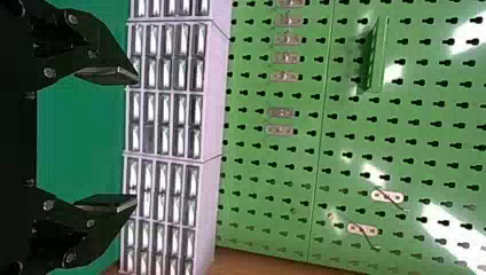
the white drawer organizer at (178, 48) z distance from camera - 23.0 inches.
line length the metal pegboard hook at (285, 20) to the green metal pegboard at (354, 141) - 14.9 inches.
